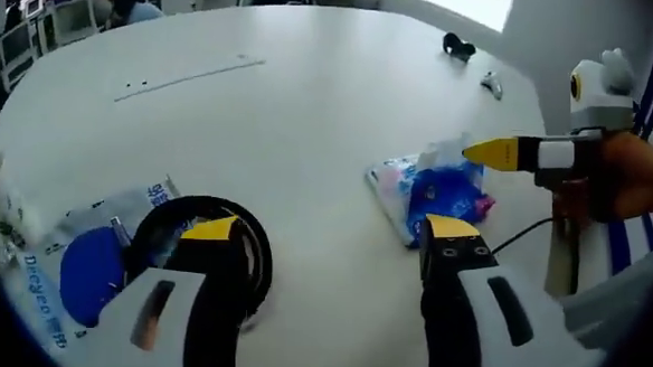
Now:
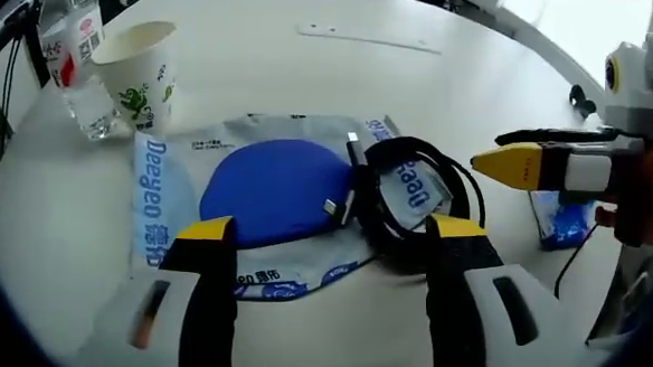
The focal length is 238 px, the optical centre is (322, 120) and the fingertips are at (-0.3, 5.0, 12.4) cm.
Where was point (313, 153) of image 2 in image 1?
[105, 239]
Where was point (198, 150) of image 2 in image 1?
[49, 255]
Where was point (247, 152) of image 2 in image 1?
[72, 248]
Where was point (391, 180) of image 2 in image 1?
[172, 243]
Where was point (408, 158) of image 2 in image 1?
[187, 216]
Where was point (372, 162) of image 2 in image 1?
[143, 235]
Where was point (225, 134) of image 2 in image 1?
[59, 236]
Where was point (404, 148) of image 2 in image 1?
[179, 208]
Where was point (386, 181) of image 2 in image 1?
[166, 248]
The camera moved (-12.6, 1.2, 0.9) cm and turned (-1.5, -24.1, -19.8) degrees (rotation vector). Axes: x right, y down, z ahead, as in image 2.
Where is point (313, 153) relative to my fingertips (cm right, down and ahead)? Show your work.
Match in image 1: (105, 239)
Lens distortion: too large to triangulate
Estimated depth: about 17.2 cm
Right of the camera = (x - centre x) * depth / focal length = (313 - 322) * 17.2 / 238 = -0.7 cm
Down from the camera = (y - centre y) * depth / focal length = (153 - 120) * 17.2 / 238 = 2.4 cm
From the fingertips = (right, down, depth) - fingertips = (-0.7, 2.4, 17.2) - (-0.3, 5.0, 12.4) = (-0.4, -2.6, 4.8) cm
If I closed now, would that point be between the fingertips? no
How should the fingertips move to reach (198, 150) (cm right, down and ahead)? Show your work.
Match in image 1: (49, 255)
Lens distortion: too large to triangulate
Estimated depth: about 15.6 cm
Right of the camera: about -9.1 cm
Down from the camera: about 2.2 cm
From the fingertips = (right, down, depth) - fingertips = (-9.1, 2.2, 15.6) - (-0.3, 5.0, 12.4) = (-8.8, -2.8, 3.2) cm
If I closed now, would that point be between the fingertips? no
